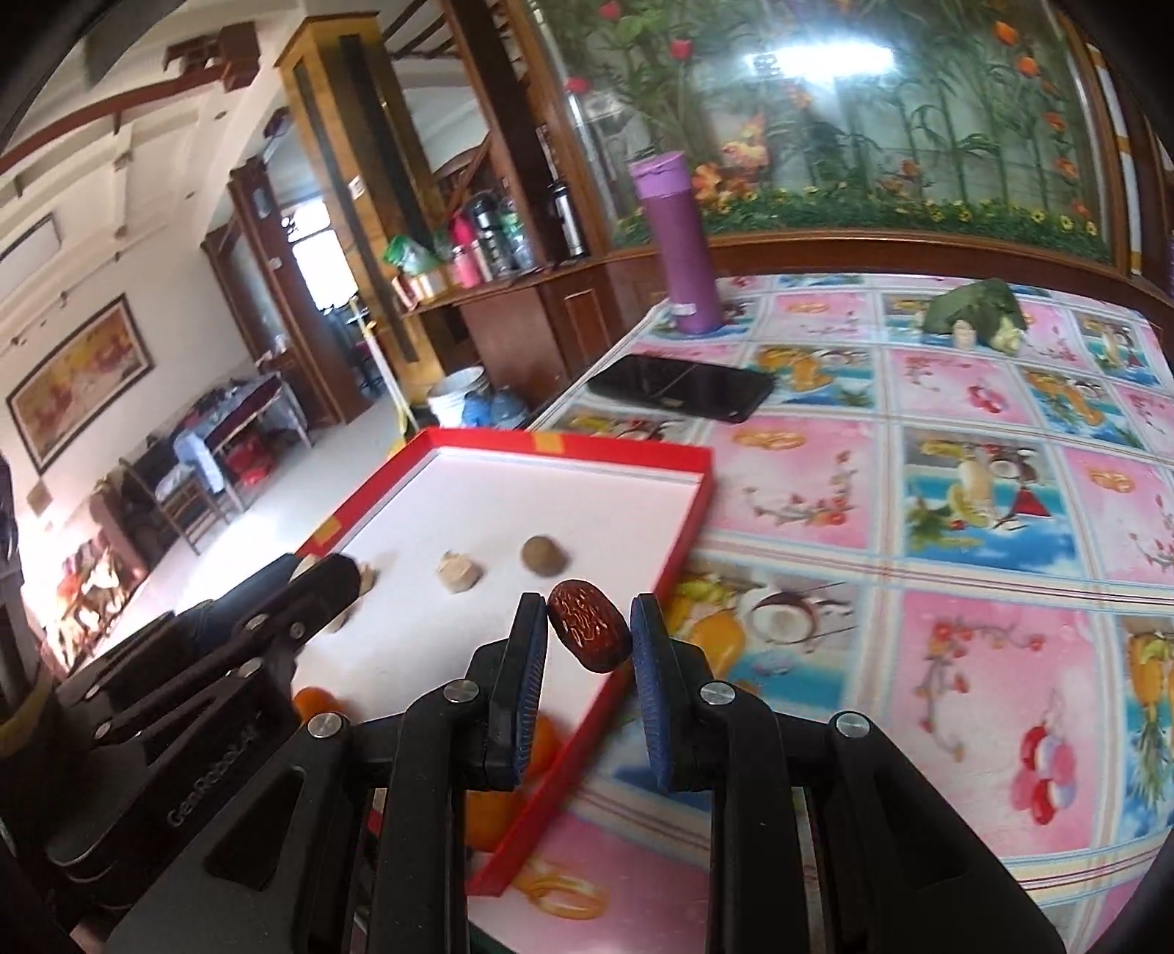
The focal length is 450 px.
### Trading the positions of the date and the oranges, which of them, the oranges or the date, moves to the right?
the oranges

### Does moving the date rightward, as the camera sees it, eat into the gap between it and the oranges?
no

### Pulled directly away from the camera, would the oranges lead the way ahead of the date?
yes

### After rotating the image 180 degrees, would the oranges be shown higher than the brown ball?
yes

